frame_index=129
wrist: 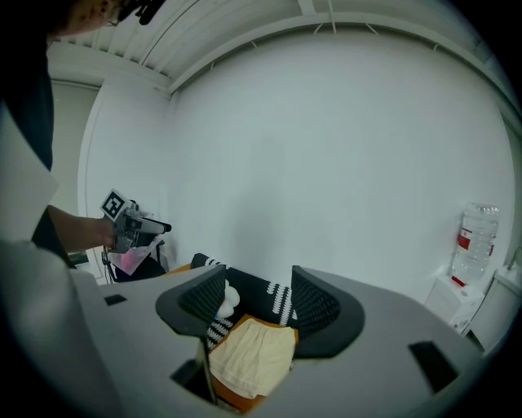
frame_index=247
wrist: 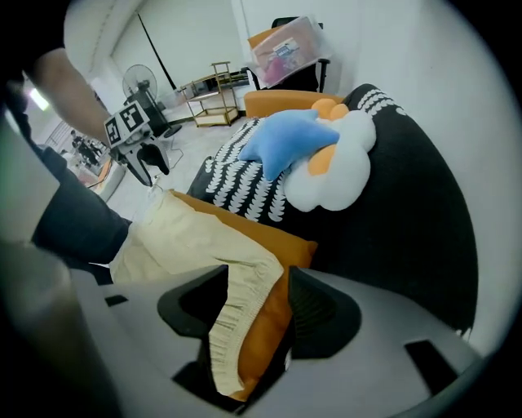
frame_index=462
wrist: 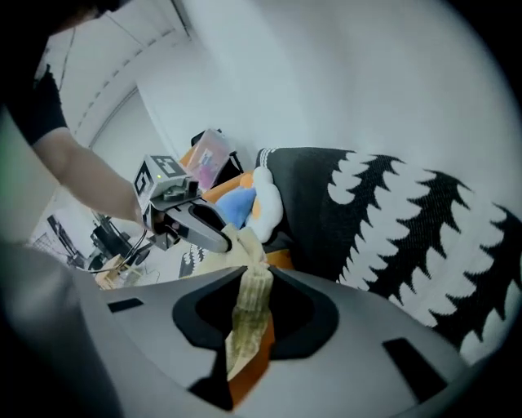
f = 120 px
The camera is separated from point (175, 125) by 1315mm.
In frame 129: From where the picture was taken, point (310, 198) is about 650mm away.
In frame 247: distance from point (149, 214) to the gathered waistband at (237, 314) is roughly 322mm
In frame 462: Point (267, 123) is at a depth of 477mm.
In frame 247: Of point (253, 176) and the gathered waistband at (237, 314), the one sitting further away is point (253, 176).
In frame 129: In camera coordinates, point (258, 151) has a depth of 784mm.
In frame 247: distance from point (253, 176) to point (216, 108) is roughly 1993mm
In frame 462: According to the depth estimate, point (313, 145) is 242mm from the camera.
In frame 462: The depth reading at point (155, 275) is 1193mm.
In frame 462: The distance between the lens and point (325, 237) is 180mm.
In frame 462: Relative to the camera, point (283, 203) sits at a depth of 384mm.
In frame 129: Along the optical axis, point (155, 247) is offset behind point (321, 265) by 549mm.
